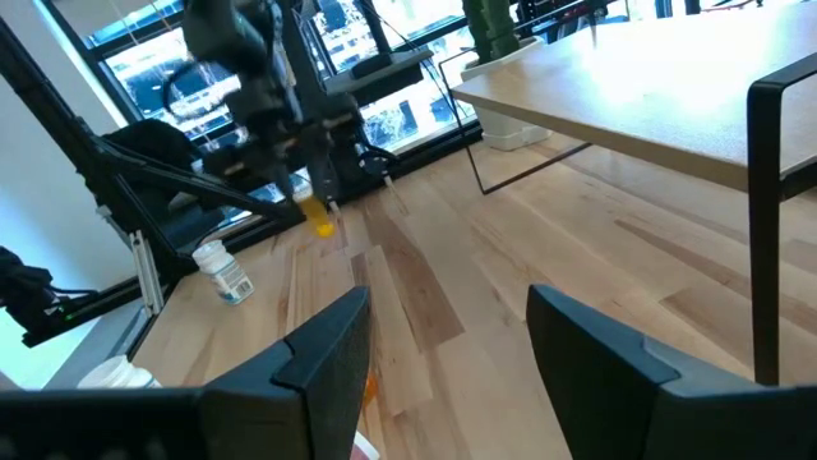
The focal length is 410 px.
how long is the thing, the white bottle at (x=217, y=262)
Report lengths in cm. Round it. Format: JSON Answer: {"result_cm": 9}
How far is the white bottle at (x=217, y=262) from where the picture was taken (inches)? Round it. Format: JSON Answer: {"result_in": 21}
